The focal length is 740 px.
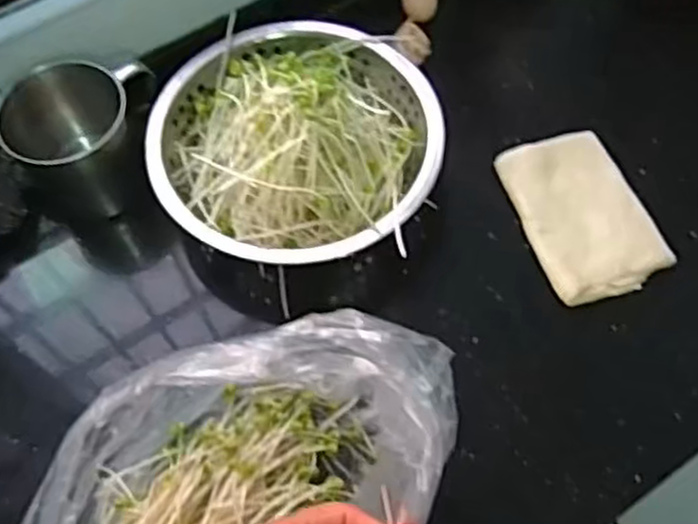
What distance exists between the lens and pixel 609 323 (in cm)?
66.6

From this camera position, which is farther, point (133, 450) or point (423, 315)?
point (423, 315)

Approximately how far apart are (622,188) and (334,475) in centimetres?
38.1

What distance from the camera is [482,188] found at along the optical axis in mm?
724

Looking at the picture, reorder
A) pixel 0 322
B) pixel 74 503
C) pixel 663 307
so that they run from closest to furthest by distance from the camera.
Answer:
pixel 74 503 < pixel 663 307 < pixel 0 322

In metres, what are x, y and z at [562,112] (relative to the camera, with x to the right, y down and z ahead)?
(0.231, -0.161, 0.798)

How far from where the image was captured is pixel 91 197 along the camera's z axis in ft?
2.352

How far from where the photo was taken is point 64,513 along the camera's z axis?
51.5 centimetres

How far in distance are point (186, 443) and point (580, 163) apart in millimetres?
450

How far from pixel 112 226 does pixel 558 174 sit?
450 millimetres

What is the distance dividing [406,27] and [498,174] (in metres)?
0.192

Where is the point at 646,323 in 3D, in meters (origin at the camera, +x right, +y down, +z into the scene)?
(0.267, 0.055, 0.663)

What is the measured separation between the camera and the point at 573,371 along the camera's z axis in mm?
647

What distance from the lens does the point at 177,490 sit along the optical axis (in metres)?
0.568

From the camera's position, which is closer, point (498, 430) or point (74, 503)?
point (74, 503)

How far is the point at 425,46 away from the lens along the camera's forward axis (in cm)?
78.9

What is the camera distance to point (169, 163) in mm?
688

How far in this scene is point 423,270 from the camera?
2.297ft

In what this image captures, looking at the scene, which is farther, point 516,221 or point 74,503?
point 516,221

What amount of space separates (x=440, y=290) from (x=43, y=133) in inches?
15.98

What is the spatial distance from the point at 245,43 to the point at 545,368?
16.73 inches

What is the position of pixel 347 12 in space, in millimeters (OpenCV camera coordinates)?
(-2, -295, 875)

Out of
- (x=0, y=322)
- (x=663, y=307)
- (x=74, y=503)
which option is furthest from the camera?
(x=0, y=322)
